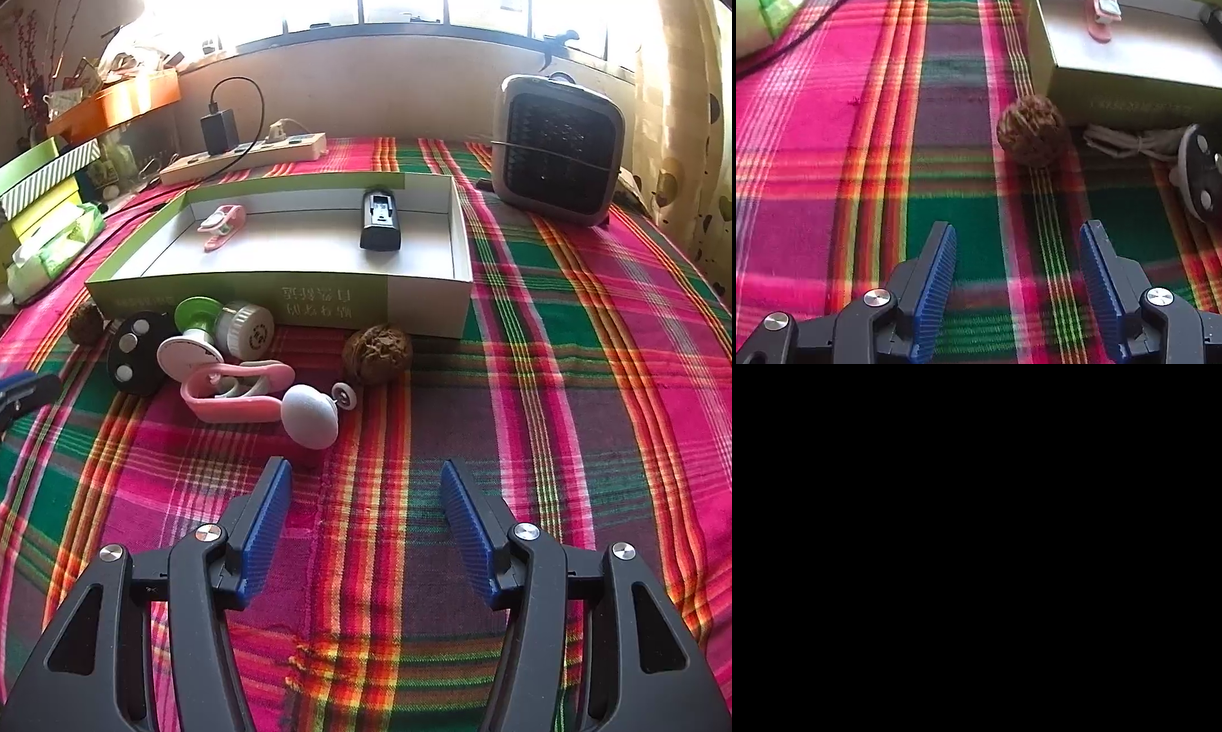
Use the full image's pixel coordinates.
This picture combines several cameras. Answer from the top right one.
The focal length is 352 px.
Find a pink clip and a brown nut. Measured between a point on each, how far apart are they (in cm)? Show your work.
Pink clip: at (1103, 11), depth ≈ 21.3 cm
Brown nut: at (1032, 130), depth ≈ 13.6 cm
Gap in the image plane ≈ 9.5 cm
Depth gap = 21.3 - 13.6 = 7.7 cm
Distance = √(gap in the image plane² + depth gap²) = √(9.5² + 7.7²) = 12.2 cm
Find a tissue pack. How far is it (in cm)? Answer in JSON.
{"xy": [743, 4], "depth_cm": 15.1}
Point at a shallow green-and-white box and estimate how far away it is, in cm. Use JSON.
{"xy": [1188, 89], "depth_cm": 15.5}
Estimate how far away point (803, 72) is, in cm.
17.5
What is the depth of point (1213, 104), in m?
0.163
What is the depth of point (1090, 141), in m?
0.159
